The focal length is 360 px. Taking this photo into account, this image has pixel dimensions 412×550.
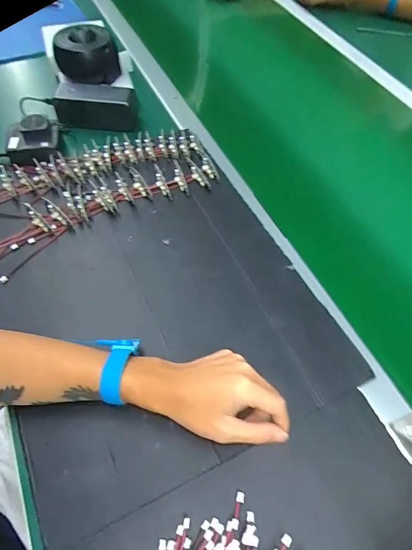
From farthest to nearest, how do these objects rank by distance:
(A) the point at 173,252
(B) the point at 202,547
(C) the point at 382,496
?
(A) the point at 173,252, (C) the point at 382,496, (B) the point at 202,547

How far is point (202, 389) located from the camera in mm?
332

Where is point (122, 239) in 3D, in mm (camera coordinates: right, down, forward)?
(-113, -48, 491)

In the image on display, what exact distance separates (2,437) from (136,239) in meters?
0.346

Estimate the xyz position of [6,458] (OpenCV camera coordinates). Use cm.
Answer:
(-27.7, 25.4, 50.2)

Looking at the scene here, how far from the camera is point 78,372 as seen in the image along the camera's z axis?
0.344 m

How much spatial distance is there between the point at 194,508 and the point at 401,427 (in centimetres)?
22.6

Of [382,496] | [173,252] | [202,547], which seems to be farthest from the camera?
[173,252]

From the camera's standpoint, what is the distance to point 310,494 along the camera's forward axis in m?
0.358

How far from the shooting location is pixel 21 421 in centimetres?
35.8

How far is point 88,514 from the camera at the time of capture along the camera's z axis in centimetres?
32.4

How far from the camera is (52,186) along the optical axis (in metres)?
0.527

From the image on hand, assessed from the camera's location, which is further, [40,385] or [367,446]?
[367,446]

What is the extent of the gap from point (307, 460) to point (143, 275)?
0.922 feet

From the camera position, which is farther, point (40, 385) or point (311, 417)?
point (311, 417)

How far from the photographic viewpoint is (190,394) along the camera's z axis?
0.332 meters

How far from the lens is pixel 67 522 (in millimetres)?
321

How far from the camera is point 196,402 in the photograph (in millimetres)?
328

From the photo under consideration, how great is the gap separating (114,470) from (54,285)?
227 millimetres

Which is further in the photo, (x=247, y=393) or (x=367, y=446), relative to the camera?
(x=367, y=446)

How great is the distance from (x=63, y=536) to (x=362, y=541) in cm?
27.0

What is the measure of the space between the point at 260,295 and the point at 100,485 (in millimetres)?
269

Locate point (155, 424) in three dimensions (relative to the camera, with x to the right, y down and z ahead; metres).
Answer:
(-0.051, 0.152, 0.368)
